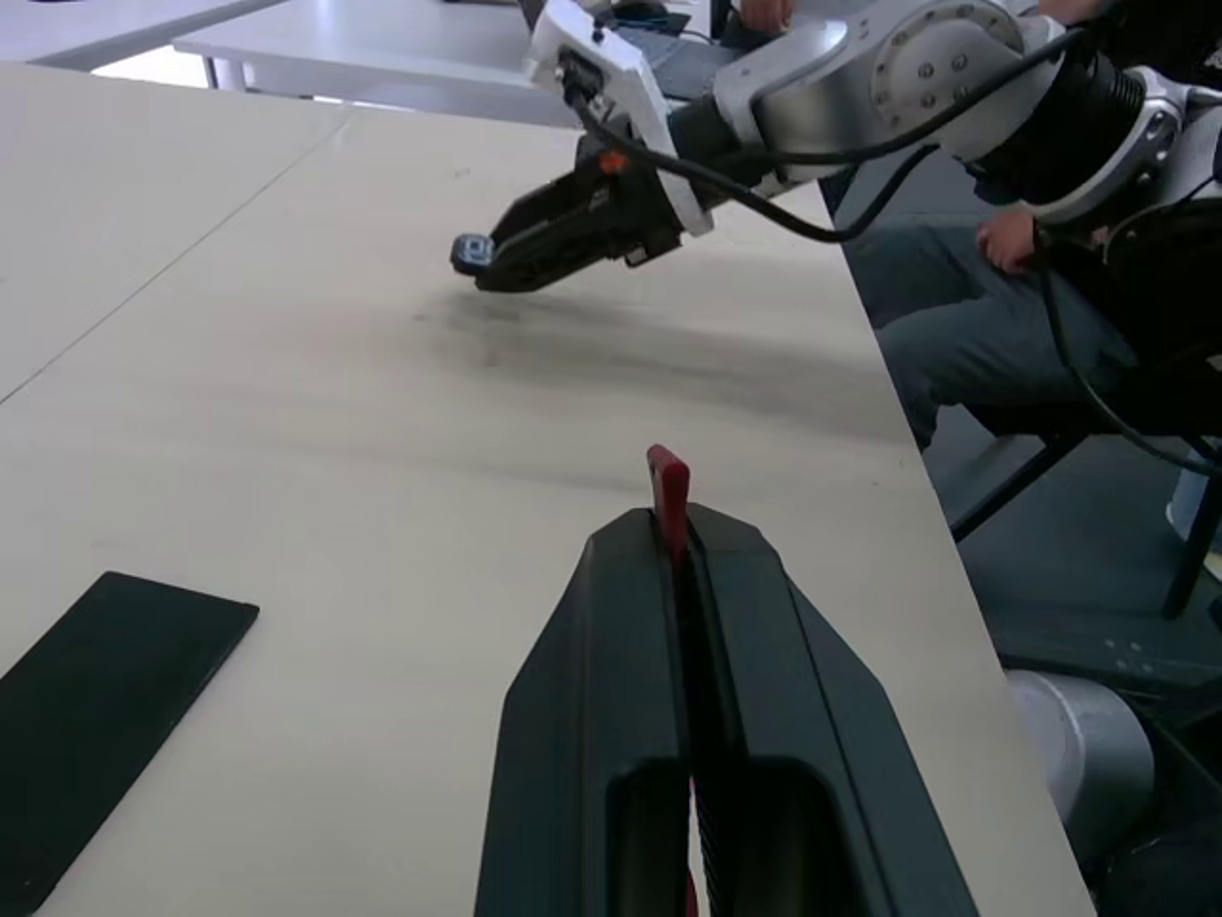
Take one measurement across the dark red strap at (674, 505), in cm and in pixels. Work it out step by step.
Actual size ≈ 1.3 cm
Endpoints: (666, 447), (682, 557)
Size in pixels = sqrt((682 - 666)^2 + (557 - 447)^2) = 111 px
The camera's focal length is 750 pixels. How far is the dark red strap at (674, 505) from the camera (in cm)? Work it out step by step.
Depth = focal length * actual size / size in pixels = 750 * 1.3 / 111 = 8.8 cm
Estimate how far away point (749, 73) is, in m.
0.322
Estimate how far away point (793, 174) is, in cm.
32.9
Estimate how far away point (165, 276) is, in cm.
40.0
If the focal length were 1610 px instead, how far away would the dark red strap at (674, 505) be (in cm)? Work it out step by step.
Depth = focal length * actual size / size in pixels = 1610 * 1.3 / 111 = 18.9 cm
